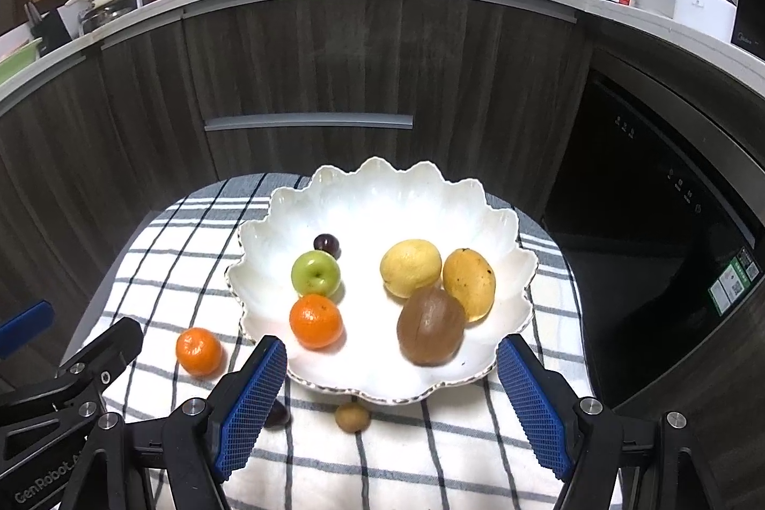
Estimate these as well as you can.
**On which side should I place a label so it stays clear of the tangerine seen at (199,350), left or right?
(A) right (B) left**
A

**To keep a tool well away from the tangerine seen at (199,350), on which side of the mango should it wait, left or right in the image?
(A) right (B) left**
A

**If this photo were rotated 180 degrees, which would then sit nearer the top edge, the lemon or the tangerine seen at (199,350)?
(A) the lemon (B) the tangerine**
B

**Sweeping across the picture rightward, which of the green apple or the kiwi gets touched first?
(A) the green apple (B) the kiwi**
A

